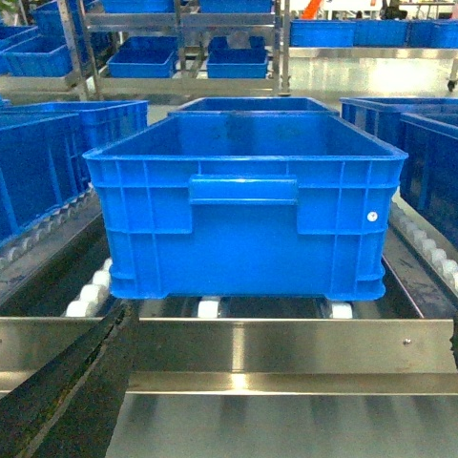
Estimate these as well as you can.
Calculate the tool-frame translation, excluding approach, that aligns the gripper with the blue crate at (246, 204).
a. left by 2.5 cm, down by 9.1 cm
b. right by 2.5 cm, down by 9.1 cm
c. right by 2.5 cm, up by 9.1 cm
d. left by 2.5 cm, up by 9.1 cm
a
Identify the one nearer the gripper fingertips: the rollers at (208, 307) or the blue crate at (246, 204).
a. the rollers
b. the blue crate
b
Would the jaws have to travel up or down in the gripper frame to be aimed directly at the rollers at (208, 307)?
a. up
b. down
b
